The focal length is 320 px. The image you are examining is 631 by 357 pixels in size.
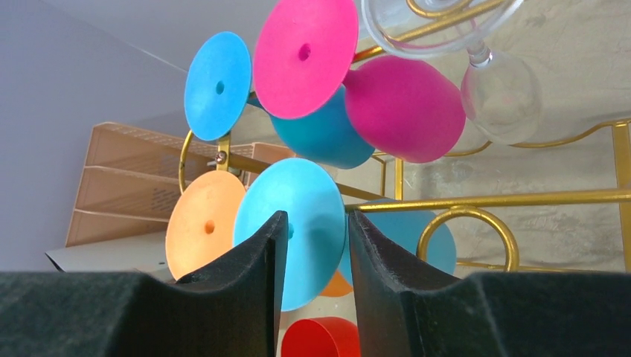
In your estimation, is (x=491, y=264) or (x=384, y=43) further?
(x=491, y=264)

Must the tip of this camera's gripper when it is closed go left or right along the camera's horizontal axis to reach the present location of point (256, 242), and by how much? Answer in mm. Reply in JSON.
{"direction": "left", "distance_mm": 19}

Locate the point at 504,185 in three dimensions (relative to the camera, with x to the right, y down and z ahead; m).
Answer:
(0.231, 0.002, 0.404)

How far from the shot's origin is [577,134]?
0.368m

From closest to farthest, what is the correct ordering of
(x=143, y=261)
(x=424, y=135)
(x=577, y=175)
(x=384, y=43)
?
(x=384, y=43) → (x=424, y=135) → (x=577, y=175) → (x=143, y=261)

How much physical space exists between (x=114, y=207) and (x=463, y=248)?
630 mm

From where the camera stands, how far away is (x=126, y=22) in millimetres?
639

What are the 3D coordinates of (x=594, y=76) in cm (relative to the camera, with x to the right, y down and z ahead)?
(31.6, -12.3, 36.8)

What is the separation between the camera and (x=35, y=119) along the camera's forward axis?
0.582 m

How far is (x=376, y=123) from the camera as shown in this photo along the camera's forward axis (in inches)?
9.10

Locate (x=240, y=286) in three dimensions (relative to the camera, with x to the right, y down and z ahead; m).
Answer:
(-0.016, 0.021, 0.065)

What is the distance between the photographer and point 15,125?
1.837ft

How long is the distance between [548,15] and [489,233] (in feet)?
0.950

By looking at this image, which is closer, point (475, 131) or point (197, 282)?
point (197, 282)

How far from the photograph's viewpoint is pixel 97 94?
66.1 centimetres

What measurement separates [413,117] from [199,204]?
15.9 centimetres

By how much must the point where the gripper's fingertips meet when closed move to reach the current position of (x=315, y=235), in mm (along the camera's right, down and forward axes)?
(-1, 8, -3)

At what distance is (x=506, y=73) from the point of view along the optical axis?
20.1cm

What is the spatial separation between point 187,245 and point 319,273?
10.8cm

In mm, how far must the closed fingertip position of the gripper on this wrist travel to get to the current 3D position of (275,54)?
96

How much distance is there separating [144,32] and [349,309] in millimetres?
676

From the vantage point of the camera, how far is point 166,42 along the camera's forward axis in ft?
2.302

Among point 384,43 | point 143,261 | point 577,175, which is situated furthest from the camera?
point 143,261

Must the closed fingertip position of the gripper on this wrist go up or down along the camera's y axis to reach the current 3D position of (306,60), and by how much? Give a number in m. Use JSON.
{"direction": "up", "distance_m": 0.080}

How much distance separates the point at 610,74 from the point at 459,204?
15.28 inches

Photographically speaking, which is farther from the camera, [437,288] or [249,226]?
[249,226]

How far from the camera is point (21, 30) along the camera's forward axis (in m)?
0.574
